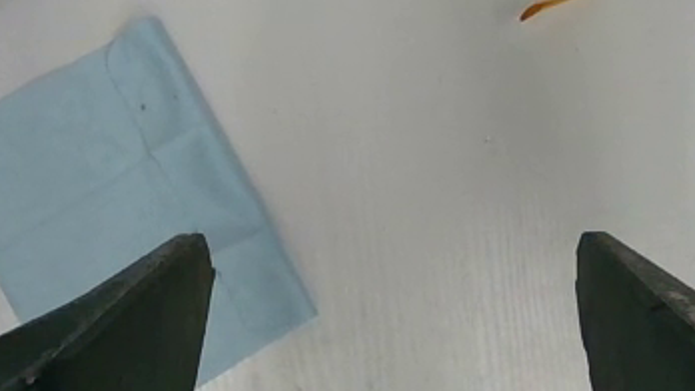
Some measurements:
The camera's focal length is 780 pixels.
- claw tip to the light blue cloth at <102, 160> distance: 7.8 inches.
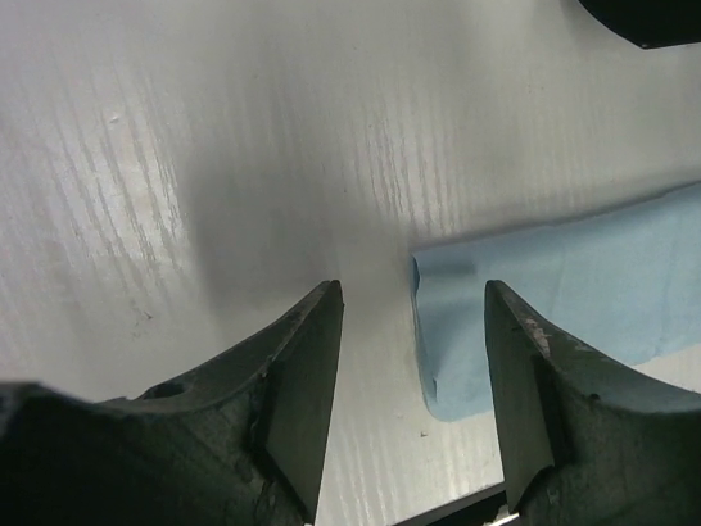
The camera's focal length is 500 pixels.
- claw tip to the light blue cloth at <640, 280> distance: 3.7 inches.
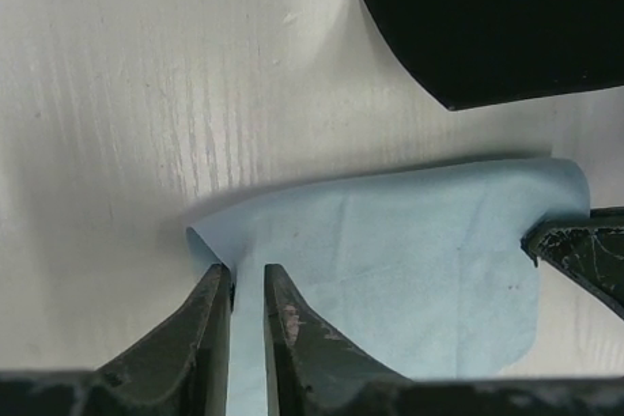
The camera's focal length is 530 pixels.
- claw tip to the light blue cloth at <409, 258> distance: 2.5 inches.
